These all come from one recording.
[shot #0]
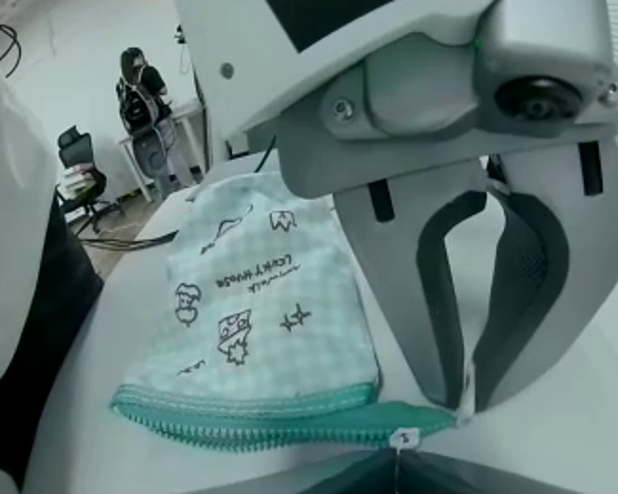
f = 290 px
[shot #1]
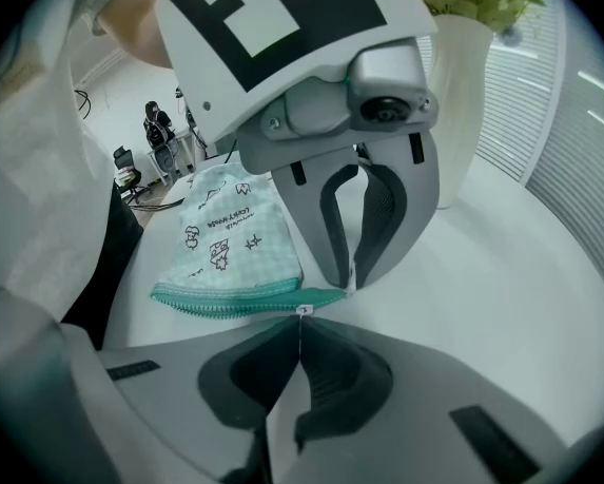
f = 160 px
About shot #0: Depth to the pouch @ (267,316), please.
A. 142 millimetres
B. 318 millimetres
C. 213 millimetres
A. 142 millimetres
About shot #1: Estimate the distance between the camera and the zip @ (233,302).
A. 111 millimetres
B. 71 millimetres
A. 111 millimetres
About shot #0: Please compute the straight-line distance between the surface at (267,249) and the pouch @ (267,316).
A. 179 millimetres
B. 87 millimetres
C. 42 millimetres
C. 42 millimetres
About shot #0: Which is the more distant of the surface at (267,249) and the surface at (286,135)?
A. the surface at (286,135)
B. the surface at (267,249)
B. the surface at (267,249)
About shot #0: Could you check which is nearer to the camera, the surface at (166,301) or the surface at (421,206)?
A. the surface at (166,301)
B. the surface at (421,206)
B. the surface at (421,206)
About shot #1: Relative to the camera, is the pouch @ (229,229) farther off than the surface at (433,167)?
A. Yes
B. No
A. Yes
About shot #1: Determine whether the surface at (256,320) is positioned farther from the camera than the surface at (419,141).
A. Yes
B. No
A. Yes
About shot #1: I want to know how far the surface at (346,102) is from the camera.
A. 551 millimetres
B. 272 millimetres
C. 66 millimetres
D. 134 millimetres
C. 66 millimetres
